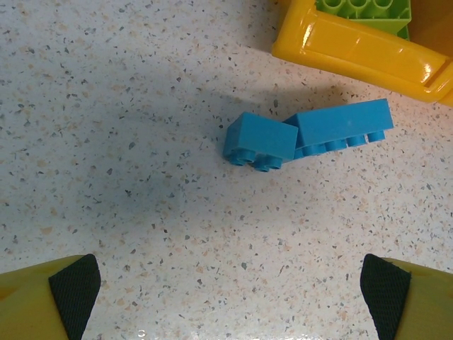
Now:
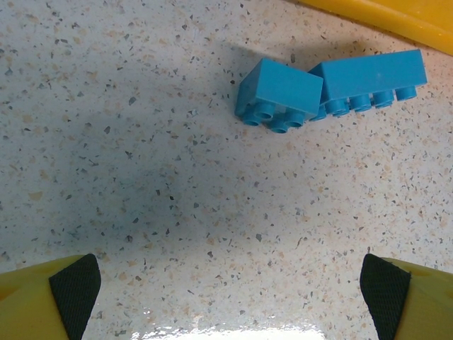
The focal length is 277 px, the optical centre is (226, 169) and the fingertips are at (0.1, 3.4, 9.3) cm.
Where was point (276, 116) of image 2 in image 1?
[258, 159]
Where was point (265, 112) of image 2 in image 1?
[247, 158]
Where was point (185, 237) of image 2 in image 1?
[177, 266]
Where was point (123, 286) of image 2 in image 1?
[121, 311]
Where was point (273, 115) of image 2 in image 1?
[254, 159]
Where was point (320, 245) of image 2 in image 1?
[301, 272]
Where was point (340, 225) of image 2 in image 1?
[320, 254]
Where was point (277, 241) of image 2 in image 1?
[261, 269]
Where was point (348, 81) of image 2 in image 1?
[321, 128]
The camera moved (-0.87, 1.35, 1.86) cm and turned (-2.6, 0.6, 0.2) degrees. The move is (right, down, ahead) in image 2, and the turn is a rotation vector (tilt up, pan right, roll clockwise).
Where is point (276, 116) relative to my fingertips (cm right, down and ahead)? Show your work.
In image 1: (258, 159)
Lens distortion: small
With the camera's turn undone = (258, 159) rotated by (2.6, -0.6, -0.2) degrees = (255, 146)
Disparity in y = 146 - 116 = 30 px
Pixels from centre = 146 - 169 = -23 px
Depth = (focal length × move down - pixels from centre × move ahead) / disparity = (277 × 1.35 - (-23) × 1.86) / 30 = (373.95 - (-42.78)) / 30 = 416.73 / 30 = 13.9 cm
Right of the camera = (x - centre x) × depth / focal length = (276 - 226) × 13.9 / 277 = 2.5 cm
Down from the camera = (y - centre y) × depth / focal length = (116 - 169) × 13.9 / 277 = -2.7 cm
From the fingertips = (right, down, depth) - fingertips = (2.5, -2.7, 13.9) - (0.1, 3.4, 9.3) = (2.4, -6.1, 4.6) cm
Between the fingers? no
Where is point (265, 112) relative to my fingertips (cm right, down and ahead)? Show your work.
In image 1: (247, 158)
Lens distortion: small
With the camera's turn undone = (247, 158) rotated by (2.6, -0.6, -0.2) degrees = (244, 145)
Disparity in y = 145 - 112 = 33 px
Pixels from centre = 145 - 169 = -24 px
Depth = (focal length × move down - pixels from centre × move ahead) / disparity = (277 × 1.35 - (-24) × 1.86) / 33 = (373.95 - (-44.64)) / 33 = 418.59 / 33 = 12.7 cm
Right of the camera = (x - centre x) × depth / focal length = (265 - 226) × 12.7 / 277 = 1.8 cm
Down from the camera = (y - centre y) × depth / focal length = (112 - 169) × 12.7 / 277 = -2.6 cm
From the fingertips = (right, down, depth) - fingertips = (1.8, -2.6, 12.7) - (0.1, 3.4, 9.3) = (1.7, -6.0, 3.4) cm
Between the fingers? no
